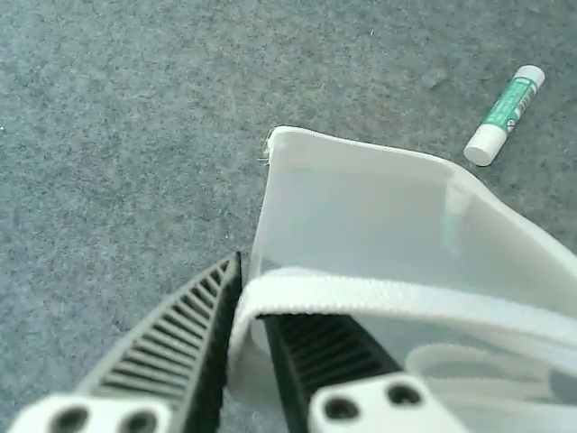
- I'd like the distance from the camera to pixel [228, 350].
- ~108 mm
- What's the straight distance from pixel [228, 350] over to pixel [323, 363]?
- ~30 mm
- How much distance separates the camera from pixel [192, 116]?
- ~262 mm
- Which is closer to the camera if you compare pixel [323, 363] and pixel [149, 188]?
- pixel [323, 363]
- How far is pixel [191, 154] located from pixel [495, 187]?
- ~192 mm
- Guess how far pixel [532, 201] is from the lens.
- ~256 mm
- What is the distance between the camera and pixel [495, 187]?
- ~258 mm
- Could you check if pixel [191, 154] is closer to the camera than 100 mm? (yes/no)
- no
